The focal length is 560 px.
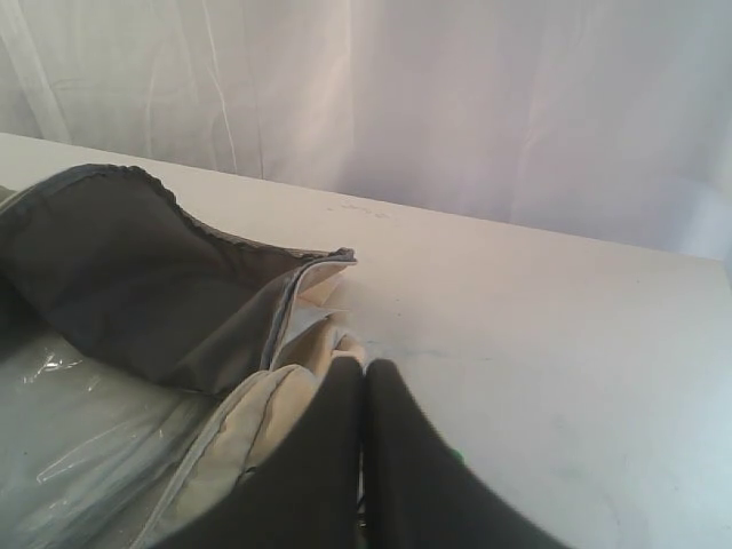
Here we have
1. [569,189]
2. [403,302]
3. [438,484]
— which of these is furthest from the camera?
[569,189]

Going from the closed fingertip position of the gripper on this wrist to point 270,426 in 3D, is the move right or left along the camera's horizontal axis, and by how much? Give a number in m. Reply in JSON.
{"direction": "left", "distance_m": 0.062}

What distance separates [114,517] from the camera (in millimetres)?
424

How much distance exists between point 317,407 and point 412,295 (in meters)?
0.568

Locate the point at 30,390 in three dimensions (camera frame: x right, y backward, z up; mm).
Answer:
(-287, -489, -120)

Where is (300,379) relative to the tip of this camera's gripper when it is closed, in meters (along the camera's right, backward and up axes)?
(-0.044, -0.270, -0.057)

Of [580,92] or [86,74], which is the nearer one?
[580,92]

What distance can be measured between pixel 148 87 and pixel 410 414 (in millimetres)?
903

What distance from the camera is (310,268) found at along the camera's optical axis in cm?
49.2

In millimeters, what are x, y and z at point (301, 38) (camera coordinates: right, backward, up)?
(-83, -754, 283)

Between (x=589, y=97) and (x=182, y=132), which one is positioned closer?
(x=589, y=97)

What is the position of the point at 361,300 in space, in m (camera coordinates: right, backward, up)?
(-0.002, -0.651, -0.057)

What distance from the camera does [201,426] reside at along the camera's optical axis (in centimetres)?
47.2

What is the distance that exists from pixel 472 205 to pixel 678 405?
39.3 centimetres

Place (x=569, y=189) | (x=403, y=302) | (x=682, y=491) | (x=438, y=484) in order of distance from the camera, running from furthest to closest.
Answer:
1. (x=569, y=189)
2. (x=403, y=302)
3. (x=682, y=491)
4. (x=438, y=484)

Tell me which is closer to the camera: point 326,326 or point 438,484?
point 438,484

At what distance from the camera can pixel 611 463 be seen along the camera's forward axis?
504mm

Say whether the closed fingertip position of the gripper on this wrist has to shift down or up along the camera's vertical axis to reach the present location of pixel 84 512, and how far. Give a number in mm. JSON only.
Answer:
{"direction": "down", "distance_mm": 159}

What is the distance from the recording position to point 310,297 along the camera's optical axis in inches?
24.55

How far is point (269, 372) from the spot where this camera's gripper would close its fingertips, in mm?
300

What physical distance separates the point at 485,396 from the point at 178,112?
64.3 centimetres

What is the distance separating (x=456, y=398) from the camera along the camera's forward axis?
552 millimetres

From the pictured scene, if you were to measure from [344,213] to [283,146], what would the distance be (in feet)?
0.585

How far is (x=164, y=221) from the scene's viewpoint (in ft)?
1.865

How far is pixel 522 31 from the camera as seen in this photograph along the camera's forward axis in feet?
2.209

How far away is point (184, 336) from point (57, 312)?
110mm

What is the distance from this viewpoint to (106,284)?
518mm
